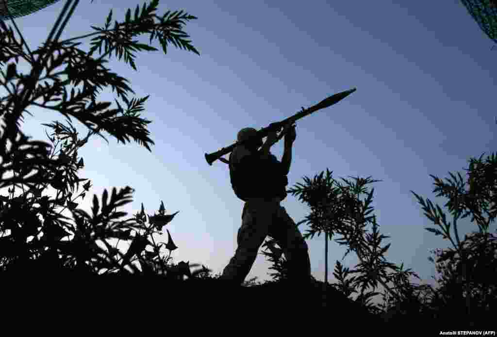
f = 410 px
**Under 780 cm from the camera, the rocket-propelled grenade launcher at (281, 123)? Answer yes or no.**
Yes.

